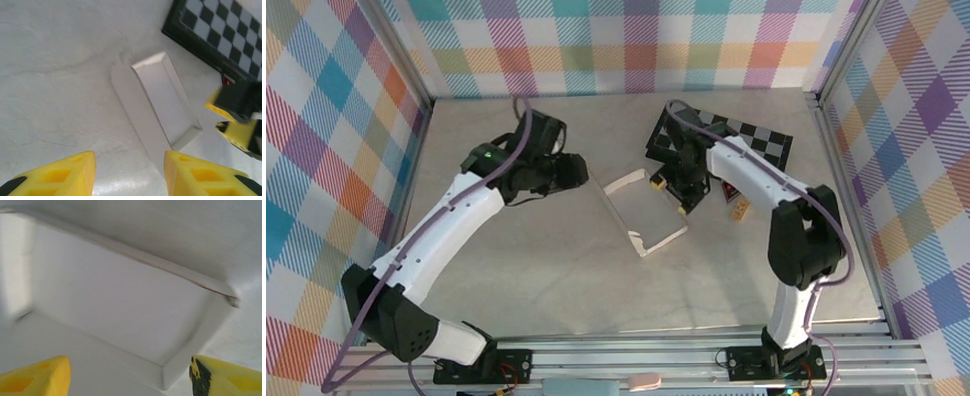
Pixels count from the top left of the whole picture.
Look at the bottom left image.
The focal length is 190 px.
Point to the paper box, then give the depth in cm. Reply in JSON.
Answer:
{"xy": [119, 299], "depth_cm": 19.4}

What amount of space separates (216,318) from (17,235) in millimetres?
215

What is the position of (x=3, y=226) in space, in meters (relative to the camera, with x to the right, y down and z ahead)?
(-0.131, -0.074, 0.185)

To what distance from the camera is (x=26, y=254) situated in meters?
0.20

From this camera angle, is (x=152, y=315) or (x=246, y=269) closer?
(x=246, y=269)

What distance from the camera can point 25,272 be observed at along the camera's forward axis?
0.21 meters

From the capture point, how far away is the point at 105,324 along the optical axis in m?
0.22

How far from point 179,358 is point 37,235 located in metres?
0.20

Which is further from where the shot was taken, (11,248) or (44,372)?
(11,248)

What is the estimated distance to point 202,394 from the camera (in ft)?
0.26

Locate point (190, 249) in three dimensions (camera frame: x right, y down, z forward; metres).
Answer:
(0.048, -0.040, 0.151)

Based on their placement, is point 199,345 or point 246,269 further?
point 199,345

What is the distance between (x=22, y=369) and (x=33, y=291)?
6.65 inches

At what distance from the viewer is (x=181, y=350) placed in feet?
0.69

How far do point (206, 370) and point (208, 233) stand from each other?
10.7cm

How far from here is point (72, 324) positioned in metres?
0.23

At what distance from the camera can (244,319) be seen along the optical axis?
171mm

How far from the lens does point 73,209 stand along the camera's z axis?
158 millimetres
